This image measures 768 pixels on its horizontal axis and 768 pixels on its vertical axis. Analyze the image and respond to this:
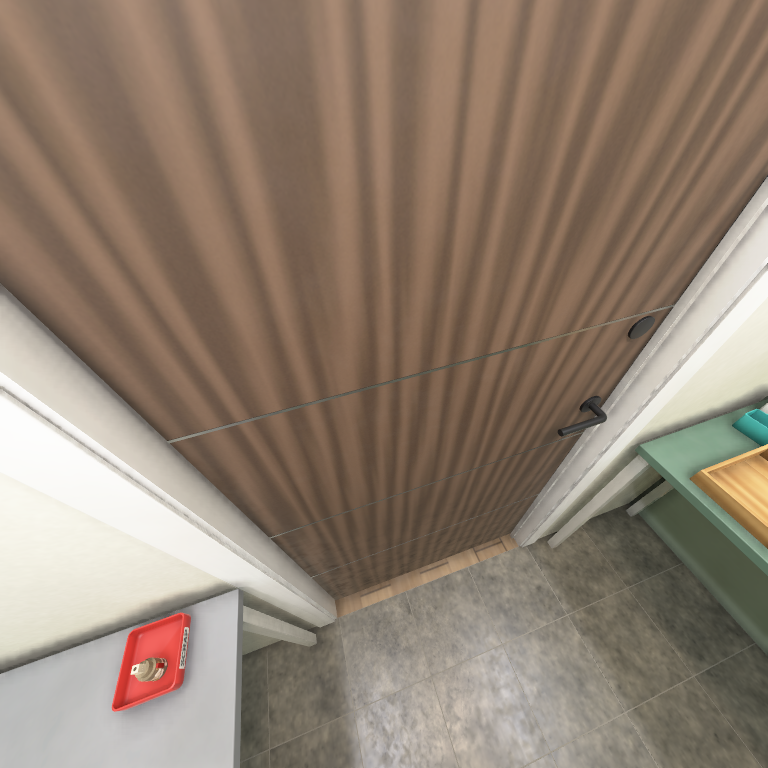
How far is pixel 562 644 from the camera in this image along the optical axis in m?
1.154

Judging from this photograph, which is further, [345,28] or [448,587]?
[448,587]

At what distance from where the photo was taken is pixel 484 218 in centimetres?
32.2

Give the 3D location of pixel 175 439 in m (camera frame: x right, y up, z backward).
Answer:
(-0.281, -0.075, -0.401)

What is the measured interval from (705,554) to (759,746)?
0.546m

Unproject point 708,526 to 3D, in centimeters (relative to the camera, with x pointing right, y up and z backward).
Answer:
(128.3, -56.4, -117.5)

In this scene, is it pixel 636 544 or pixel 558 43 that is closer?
pixel 558 43

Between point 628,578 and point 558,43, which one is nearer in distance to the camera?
point 558,43

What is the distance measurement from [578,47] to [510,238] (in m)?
0.149

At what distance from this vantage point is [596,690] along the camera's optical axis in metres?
1.064

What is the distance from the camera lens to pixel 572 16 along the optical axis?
232 mm

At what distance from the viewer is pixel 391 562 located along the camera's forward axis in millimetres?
1146

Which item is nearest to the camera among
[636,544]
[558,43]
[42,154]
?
[42,154]

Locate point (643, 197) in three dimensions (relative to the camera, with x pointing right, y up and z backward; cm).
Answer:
(31.8, 22.9, -36.5)

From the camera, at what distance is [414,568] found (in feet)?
4.355

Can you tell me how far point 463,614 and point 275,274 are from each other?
1.491m

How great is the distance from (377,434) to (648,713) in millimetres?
1469

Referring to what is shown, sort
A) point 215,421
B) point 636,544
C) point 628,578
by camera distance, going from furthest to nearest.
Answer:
point 636,544, point 628,578, point 215,421

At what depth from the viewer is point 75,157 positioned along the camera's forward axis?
0.670ft

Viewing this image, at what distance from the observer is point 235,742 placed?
0.480 meters

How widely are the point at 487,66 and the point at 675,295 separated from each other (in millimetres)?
525

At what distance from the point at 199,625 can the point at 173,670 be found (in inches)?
2.61

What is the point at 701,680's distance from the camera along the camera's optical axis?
1064 millimetres
